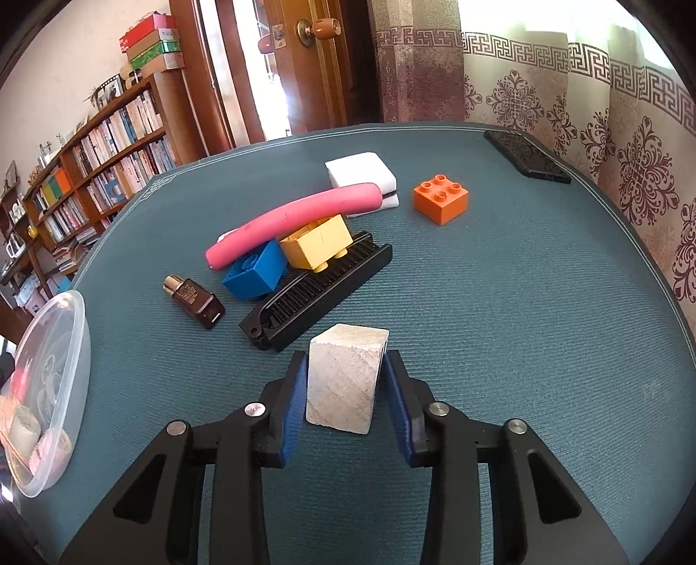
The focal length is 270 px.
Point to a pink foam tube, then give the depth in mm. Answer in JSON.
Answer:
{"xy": [296, 217], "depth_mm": 154}

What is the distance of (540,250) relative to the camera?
0.544ft

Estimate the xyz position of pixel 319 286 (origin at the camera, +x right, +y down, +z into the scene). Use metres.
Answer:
(-0.013, -0.002, 0.154)

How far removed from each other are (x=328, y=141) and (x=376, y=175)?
0.22 m

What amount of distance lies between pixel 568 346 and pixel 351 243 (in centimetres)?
15.1

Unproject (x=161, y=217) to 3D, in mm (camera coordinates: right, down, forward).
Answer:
(-252, -102, 299)

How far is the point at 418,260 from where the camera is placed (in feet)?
0.58

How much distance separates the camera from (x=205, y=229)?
0.812ft

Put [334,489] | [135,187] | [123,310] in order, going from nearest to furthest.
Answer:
1. [334,489]
2. [123,310]
3. [135,187]

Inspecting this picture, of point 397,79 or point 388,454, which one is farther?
point 397,79

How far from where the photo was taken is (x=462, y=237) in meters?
0.18

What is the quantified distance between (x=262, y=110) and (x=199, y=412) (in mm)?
2477

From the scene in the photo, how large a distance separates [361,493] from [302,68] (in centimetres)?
62.7

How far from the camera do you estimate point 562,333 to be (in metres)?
0.12

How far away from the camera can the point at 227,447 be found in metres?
0.06

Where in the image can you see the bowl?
(52, 391)

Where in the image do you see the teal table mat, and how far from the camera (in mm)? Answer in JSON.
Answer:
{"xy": [522, 326], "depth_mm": 131}

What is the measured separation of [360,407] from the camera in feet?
0.37

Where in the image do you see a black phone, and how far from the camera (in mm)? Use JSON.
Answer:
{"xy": [527, 157], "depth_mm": 264}

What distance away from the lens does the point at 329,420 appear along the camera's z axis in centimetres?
11.4

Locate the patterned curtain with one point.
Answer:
[630, 144]

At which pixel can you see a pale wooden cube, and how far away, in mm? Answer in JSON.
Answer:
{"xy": [343, 383], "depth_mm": 114}

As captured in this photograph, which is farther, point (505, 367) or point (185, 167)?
point (185, 167)
